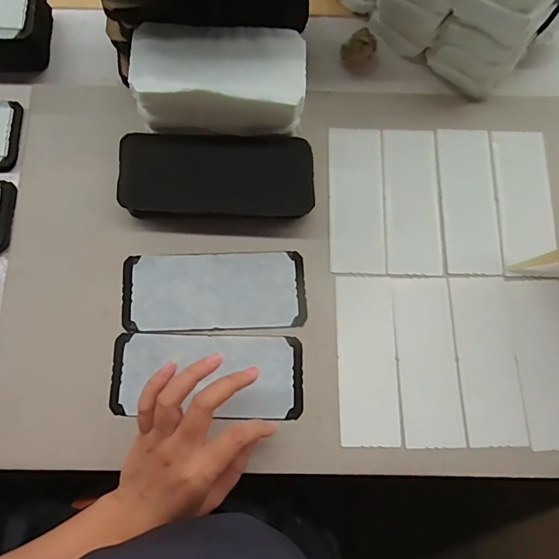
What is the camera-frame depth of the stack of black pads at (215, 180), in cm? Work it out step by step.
Opposite edges: (117, 175), (313, 179)
Physical size parallel to the image plane ≈ 18.4 cm
Apparent size = √((313 - 117)² + (179 - 175)²) = 196 px
Focal length ≈ 430 px
Distance = focal length · physical size / apparent size = 430 · 18.4 / 196 = 40.4 cm
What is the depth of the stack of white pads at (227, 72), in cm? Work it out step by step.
Opposite edges: (128, 76), (305, 84)
Physical size parallel to the image plane ≈ 16.1 cm
Apparent size = √((305 - 128)² + (84 - 76)²) = 177 px
Distance = focal length · physical size / apparent size = 430 · 16.1 / 177 = 39.1 cm
